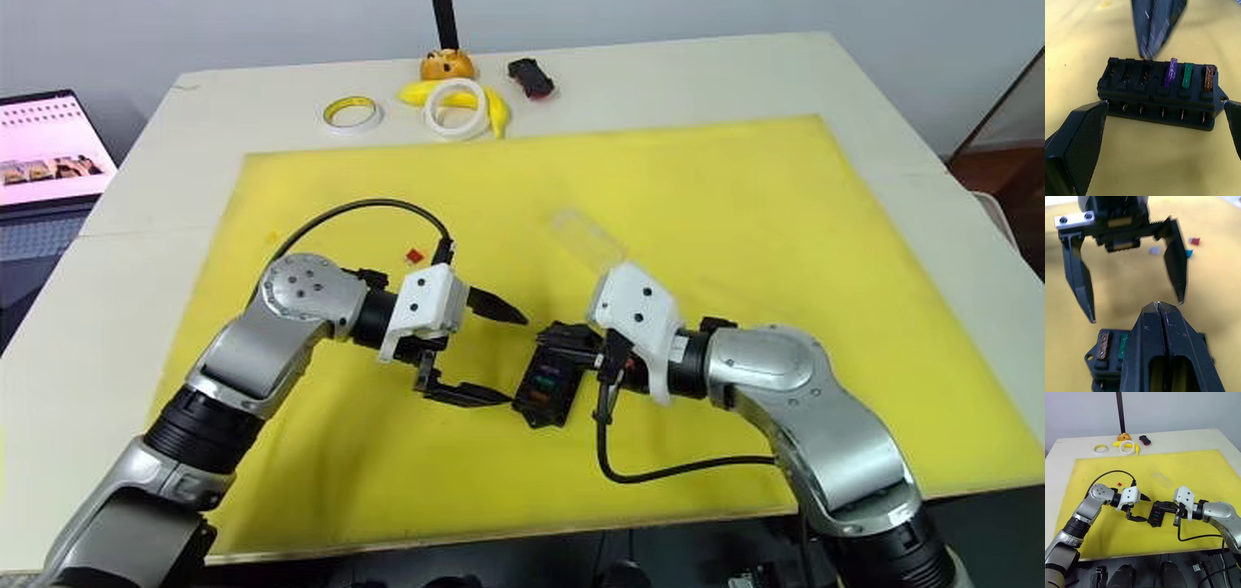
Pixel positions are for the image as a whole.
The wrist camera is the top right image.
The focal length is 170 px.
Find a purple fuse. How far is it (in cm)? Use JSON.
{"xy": [1170, 71], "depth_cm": 12.5}
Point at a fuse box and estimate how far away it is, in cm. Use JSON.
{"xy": [1158, 94], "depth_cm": 12.3}
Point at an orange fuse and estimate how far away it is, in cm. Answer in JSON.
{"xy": [1209, 77], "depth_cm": 12.2}
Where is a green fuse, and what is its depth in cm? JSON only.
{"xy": [1188, 74], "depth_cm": 12.5}
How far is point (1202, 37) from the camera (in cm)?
18.4
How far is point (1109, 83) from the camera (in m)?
0.135
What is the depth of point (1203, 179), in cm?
10.8
